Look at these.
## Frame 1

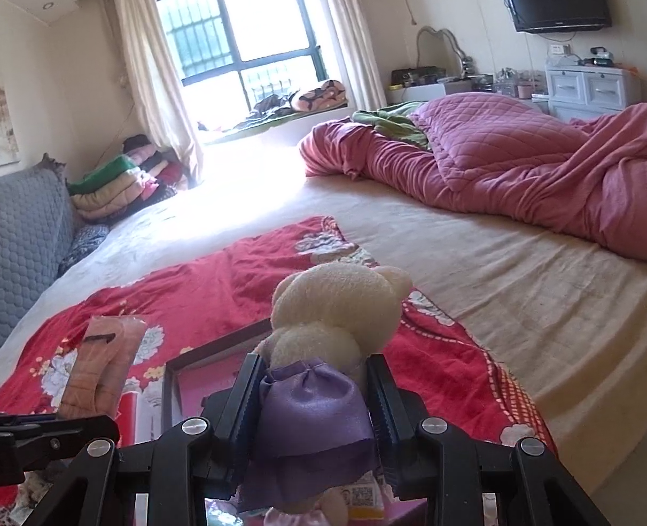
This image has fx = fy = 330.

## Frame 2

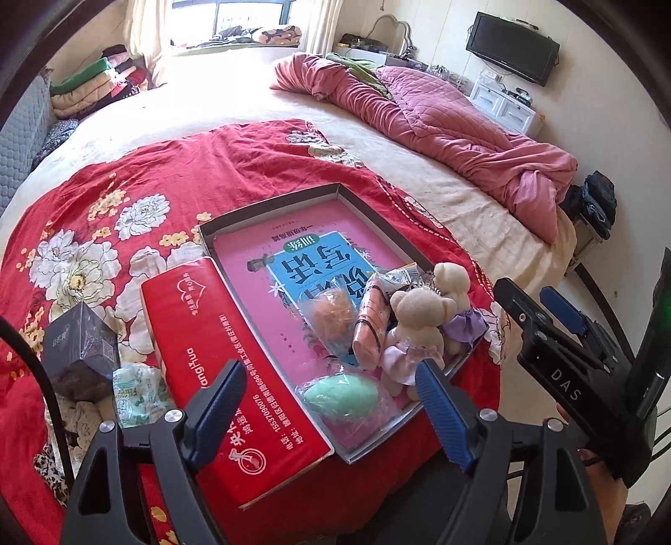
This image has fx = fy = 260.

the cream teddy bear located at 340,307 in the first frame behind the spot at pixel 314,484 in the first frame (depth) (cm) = 3.8
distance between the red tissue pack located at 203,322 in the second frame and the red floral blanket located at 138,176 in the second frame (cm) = 45.5
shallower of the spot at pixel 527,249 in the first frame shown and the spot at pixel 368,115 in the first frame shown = spot at pixel 527,249 in the first frame shown
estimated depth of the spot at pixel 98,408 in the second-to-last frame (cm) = 12.9
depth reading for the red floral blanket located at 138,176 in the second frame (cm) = 37.6
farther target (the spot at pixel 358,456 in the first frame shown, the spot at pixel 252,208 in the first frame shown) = spot at pixel 252,208 in the first frame shown
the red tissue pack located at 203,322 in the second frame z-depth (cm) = 16.2
